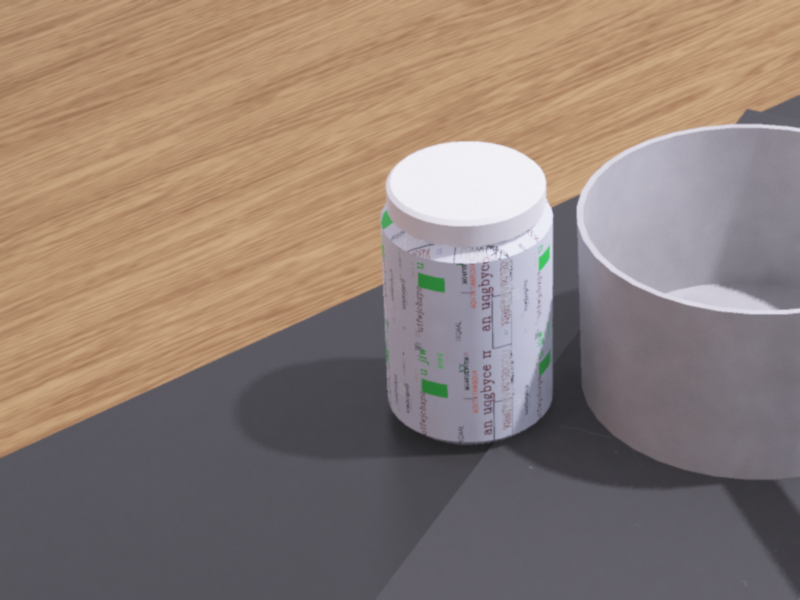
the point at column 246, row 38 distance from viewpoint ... 3.32 m
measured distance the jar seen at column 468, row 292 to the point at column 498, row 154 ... 0.07 m
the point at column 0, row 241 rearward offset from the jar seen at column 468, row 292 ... 1.70 m
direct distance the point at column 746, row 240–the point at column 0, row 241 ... 1.68 m
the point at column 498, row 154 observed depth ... 1.28 m
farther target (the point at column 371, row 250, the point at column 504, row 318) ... the point at column 371, row 250
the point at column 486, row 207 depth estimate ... 1.24 m
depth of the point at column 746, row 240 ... 1.39 m
